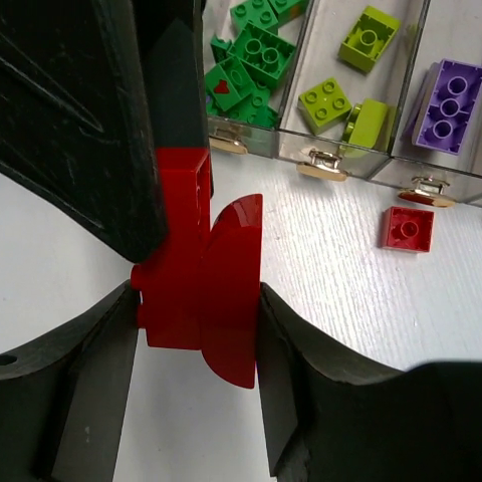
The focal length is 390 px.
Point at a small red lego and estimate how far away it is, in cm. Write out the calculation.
Pixel: (407, 226)
Opposite edges: (382, 226), (431, 232)
Size in the image = √((431 − 382)² + (232 − 226)²) = 49 px
Actual size ≈ 3.6 cm
Distance from the camera = focal length × actual size / size in the image = 390 × 3.6 / 49 = 28.7 cm
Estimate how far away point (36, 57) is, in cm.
9.2
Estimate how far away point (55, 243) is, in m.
0.36
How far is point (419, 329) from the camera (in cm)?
31.6
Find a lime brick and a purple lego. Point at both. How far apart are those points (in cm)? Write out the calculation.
Lime brick: pixel (324, 105), depth ≈ 31.7 cm
Purple lego: pixel (447, 100), depth ≈ 28.4 cm
Gap across the image ≈ 8.1 cm
Depth gap = 31.7 − 28.4 = 3.3 cm
Distance = √(gap across the image² + depth gap²) = √(8.1² + 3.3²) = 8.7 cm
